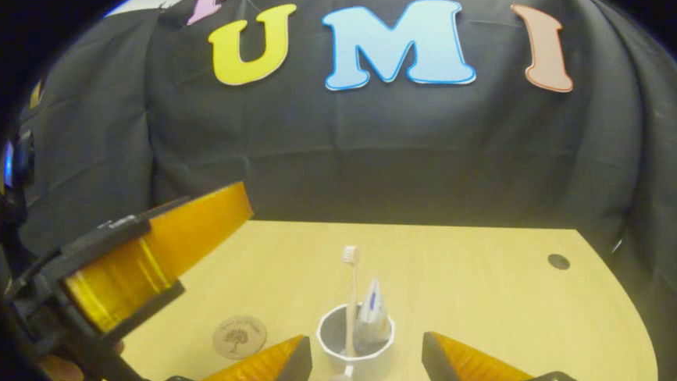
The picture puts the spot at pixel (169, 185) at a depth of 0.911m.
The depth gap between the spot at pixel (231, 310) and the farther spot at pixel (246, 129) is 0.385m.
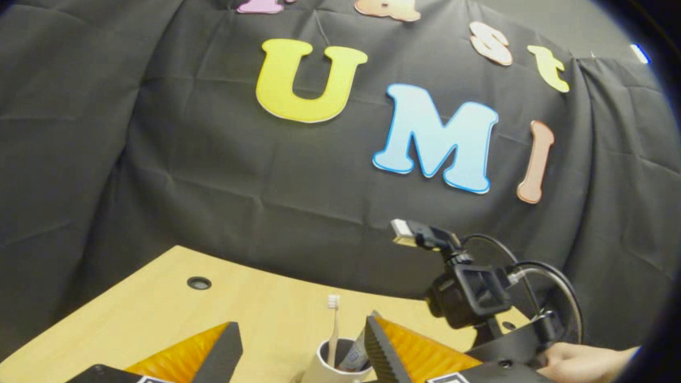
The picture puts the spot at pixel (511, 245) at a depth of 0.845m.
